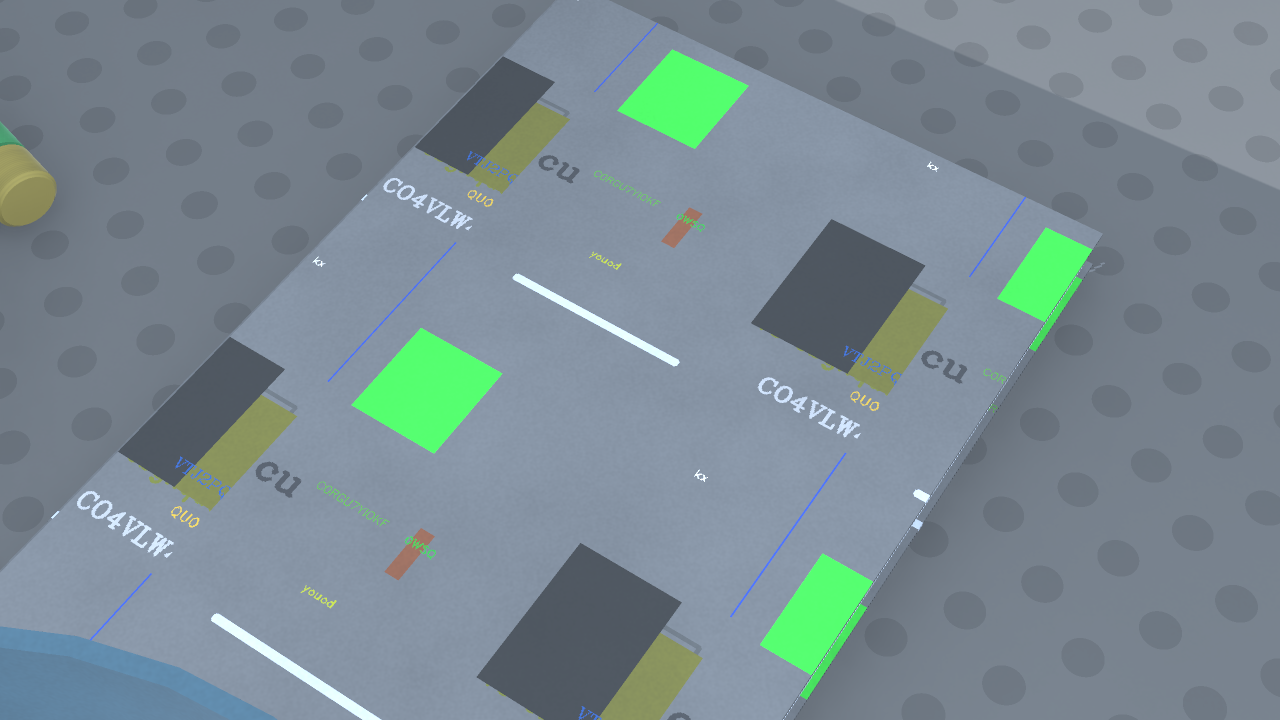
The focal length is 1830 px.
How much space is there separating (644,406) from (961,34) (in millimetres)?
139

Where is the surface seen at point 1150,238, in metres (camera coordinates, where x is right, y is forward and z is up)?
(0.113, 0.403, 0.027)

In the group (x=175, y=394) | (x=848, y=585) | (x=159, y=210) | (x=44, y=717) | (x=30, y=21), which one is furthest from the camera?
(x=30, y=21)

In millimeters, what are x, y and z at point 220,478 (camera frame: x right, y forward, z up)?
(-81, 353, -23)

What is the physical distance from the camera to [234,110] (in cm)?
42.4

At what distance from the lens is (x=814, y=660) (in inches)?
13.06

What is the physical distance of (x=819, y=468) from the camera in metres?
0.355

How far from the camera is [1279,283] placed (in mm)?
396

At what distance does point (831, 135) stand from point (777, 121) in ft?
0.041

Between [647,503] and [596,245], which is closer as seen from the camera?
[647,503]

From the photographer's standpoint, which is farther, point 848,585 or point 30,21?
point 30,21

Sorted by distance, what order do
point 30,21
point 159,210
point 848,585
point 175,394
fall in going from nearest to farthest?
1. point 848,585
2. point 175,394
3. point 159,210
4. point 30,21

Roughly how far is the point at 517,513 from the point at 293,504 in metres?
0.043

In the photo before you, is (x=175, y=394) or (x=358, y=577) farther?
(x=175, y=394)

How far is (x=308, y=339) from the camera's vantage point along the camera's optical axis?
14.65 inches

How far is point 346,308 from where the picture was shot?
1.236ft

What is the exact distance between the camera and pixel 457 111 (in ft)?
1.339

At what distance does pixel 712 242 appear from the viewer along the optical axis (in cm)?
38.7

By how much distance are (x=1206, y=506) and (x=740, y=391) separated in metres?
0.095

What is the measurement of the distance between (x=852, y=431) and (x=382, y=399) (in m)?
0.093

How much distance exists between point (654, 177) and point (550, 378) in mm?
57

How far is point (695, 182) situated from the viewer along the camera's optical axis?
397 millimetres

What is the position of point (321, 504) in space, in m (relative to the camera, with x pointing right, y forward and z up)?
(-0.061, 0.350, -0.028)
